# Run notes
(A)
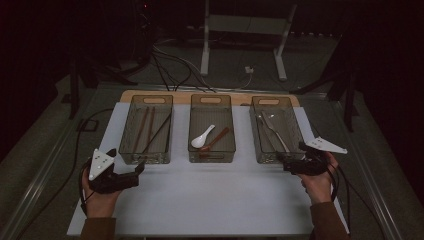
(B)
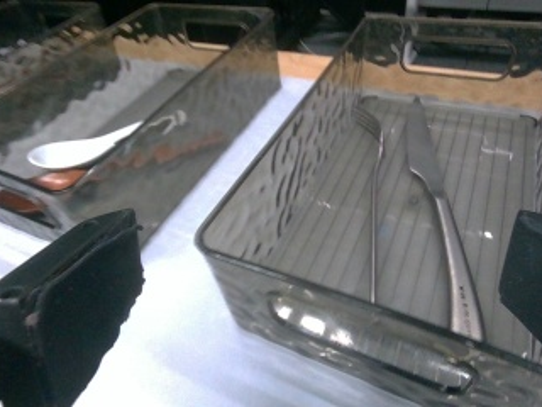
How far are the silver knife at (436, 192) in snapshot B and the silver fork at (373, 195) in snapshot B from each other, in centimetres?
About 4.4cm apart.

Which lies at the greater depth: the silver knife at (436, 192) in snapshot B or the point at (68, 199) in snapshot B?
Probably the silver knife at (436, 192) in snapshot B.

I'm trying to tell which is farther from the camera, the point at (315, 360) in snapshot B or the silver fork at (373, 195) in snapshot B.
The farther one is the silver fork at (373, 195) in snapshot B.

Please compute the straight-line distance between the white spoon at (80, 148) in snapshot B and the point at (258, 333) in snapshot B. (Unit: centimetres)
23.8cm

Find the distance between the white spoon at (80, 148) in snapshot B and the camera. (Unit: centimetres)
Close to 32.9cm.

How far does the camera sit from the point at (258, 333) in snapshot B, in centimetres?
Roughly 20.1cm from the viewpoint.

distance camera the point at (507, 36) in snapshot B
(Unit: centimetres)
Roughly 26.7cm from the viewpoint.

